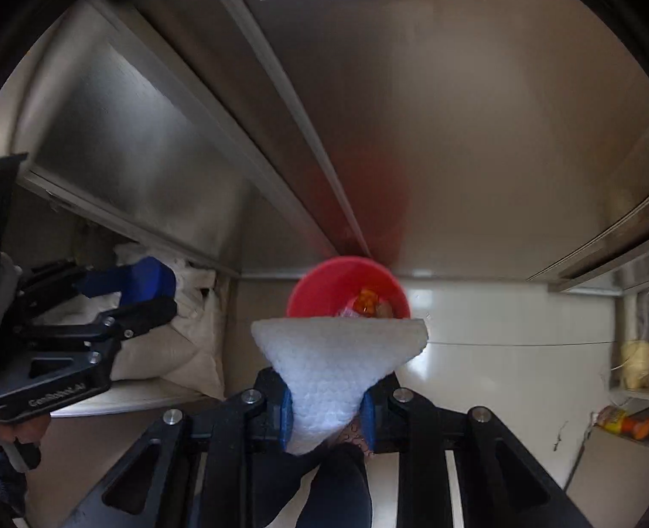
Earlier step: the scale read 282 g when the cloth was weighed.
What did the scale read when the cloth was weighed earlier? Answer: The scale read 282 g.
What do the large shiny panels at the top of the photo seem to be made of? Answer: They seem to be made of metal.
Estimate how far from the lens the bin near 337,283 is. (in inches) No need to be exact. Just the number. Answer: 19
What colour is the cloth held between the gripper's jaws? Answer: The cloth is white.
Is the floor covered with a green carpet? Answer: No, it isn't.
